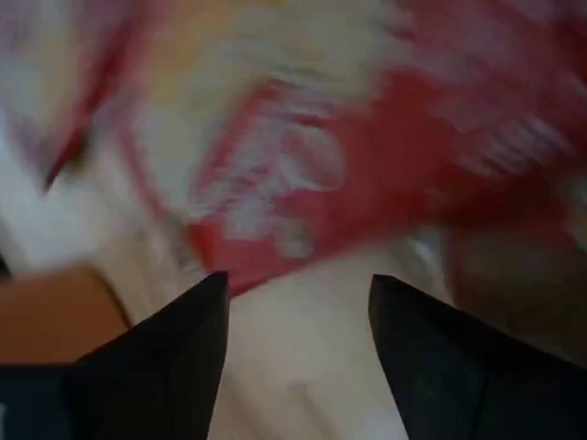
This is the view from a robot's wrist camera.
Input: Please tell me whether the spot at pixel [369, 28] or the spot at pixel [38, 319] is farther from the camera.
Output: spot at pixel [38, 319]
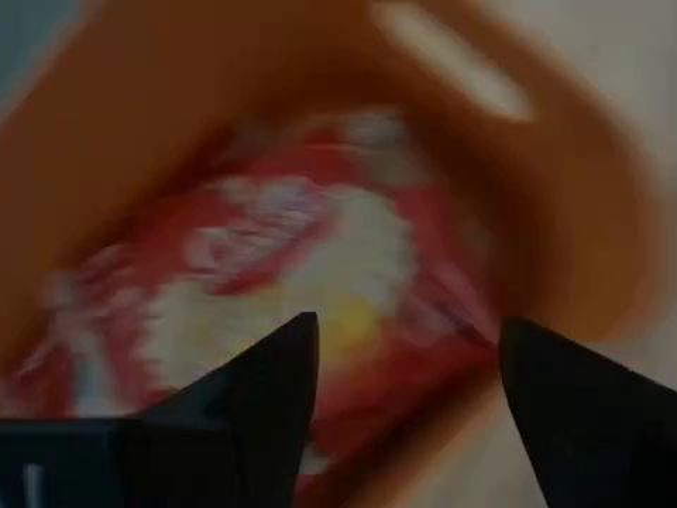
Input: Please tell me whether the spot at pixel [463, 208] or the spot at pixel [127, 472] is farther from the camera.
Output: spot at pixel [463, 208]
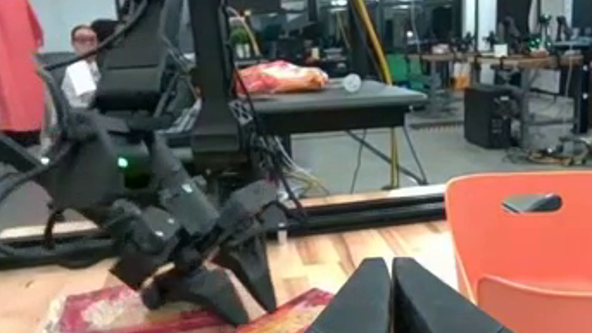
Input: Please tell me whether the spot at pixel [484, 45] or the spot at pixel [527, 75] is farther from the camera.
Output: spot at pixel [484, 45]
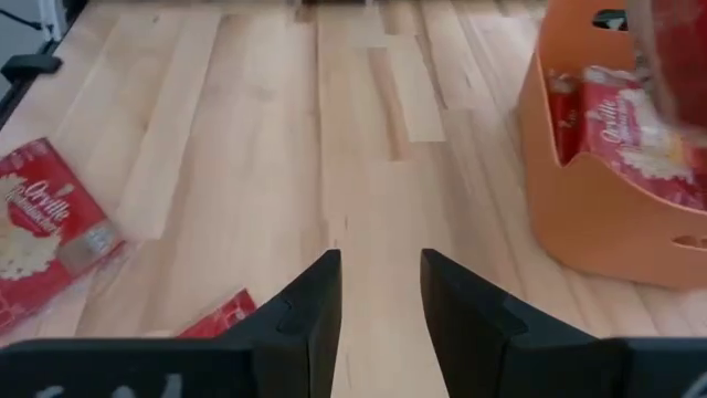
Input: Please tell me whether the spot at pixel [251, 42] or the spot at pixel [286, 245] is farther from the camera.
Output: spot at pixel [251, 42]
